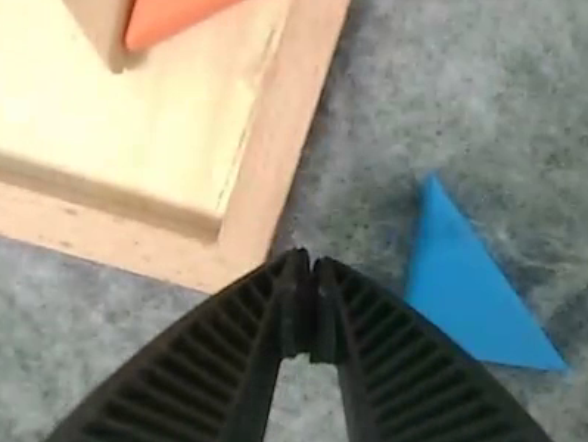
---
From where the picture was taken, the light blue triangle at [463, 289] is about 13 cm away.
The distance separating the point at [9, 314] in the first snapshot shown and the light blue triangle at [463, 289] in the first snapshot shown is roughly 9 cm.
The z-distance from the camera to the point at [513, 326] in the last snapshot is 13 cm.
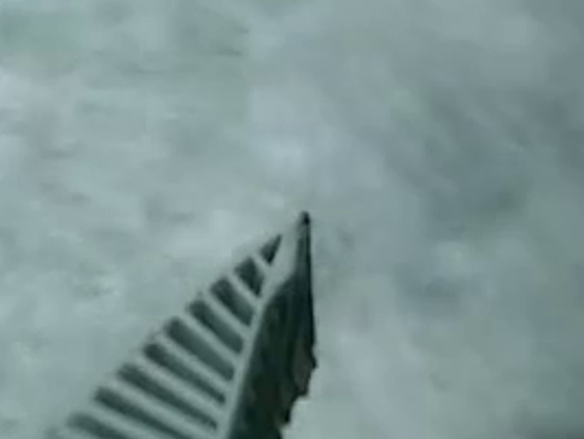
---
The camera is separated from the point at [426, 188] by 17 cm.
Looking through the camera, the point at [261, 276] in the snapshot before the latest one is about 11 cm away.
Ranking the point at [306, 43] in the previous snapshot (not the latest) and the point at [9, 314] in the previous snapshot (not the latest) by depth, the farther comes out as the point at [9, 314] in the previous snapshot (not the latest).
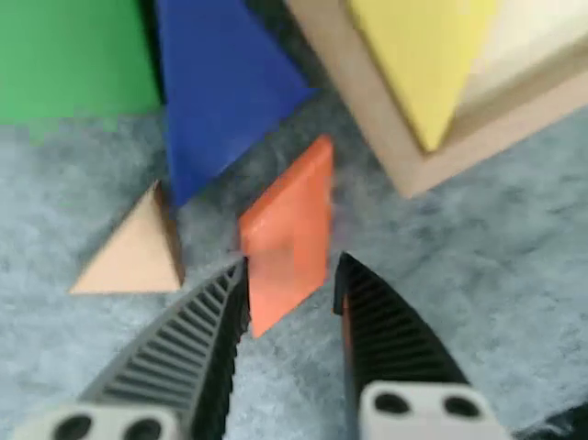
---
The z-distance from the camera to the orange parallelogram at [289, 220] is 12 cm.
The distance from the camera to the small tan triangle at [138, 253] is 11 cm.
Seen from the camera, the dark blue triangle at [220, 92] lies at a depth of 9 cm.
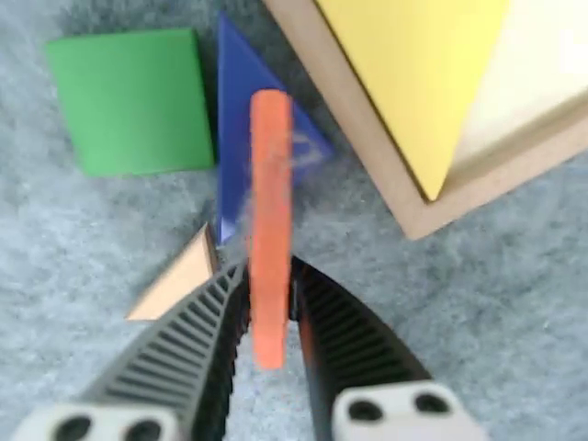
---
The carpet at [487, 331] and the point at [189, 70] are 15 cm apart.
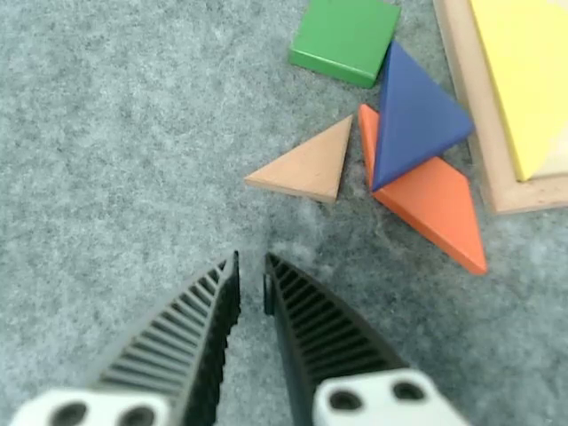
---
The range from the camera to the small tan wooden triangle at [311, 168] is 15 cm.
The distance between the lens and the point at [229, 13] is 18 cm.
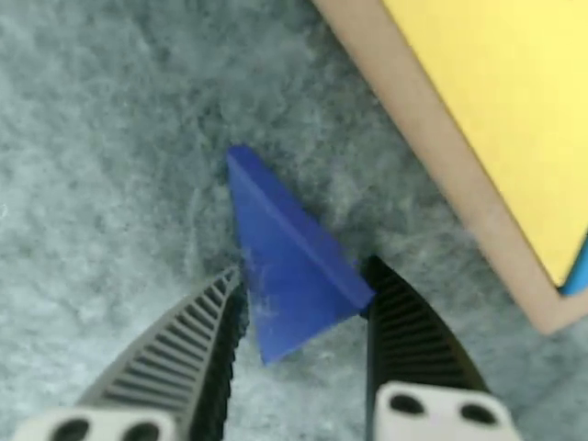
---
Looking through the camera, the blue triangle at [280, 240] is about 10 cm away.
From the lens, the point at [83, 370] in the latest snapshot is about 13 cm away.
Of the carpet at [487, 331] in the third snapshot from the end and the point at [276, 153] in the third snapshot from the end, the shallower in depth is the point at [276, 153] in the third snapshot from the end.
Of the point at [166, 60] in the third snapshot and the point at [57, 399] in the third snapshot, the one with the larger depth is the point at [57, 399] in the third snapshot.
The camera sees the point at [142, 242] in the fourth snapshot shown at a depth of 14 cm.
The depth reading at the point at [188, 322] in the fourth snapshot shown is 10 cm.
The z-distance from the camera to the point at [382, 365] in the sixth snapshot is 9 cm.
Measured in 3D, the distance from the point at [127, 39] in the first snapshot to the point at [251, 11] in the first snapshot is 2 cm.
